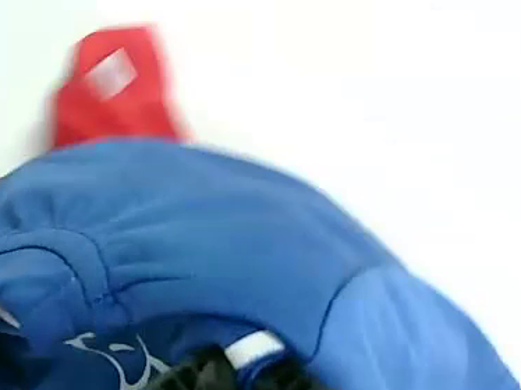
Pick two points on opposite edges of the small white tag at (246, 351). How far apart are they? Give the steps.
Actual size: about 1.0 cm
Opposite edges: (230, 359), (275, 338)
Size in the image = sqrt((275 - 230)^2 + (359 - 338)^2) = 50 px
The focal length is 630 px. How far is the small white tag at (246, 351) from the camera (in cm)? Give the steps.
Depth = focal length * actual size / size in the image = 630 * 1.0 / 50 = 12.6 cm
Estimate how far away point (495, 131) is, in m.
0.291
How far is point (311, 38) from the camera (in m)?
0.316
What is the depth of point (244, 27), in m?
0.323
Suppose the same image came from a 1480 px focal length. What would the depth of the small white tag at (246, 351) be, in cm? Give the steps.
Depth = focal length * actual size / size in the image = 1480 * 1.0 / 50 = 29.6 cm
